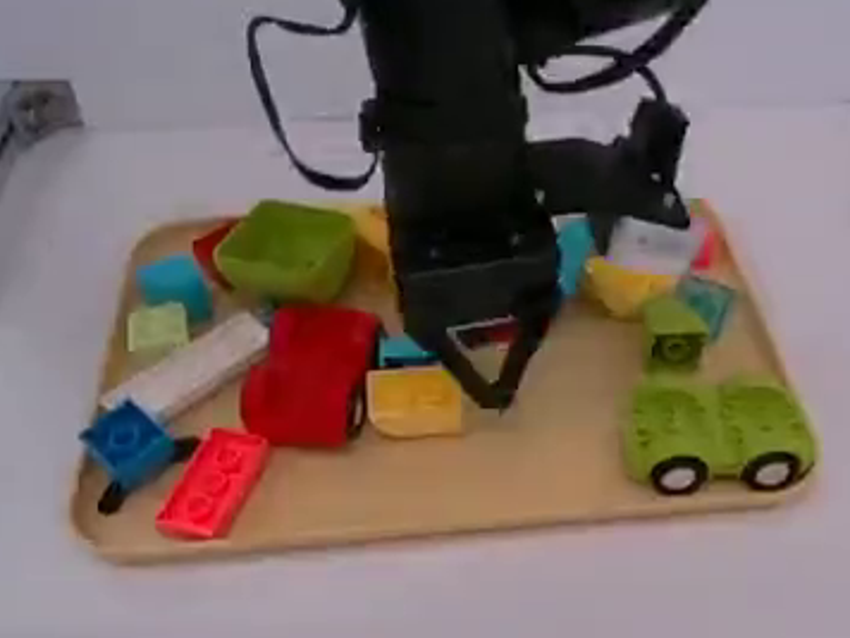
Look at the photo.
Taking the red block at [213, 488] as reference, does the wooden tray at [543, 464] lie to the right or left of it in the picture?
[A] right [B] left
[A]
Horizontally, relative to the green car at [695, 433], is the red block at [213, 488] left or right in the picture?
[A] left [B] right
[A]
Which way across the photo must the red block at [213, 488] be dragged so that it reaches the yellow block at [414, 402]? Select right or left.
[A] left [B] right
[B]
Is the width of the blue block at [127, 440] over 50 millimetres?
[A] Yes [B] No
[B]
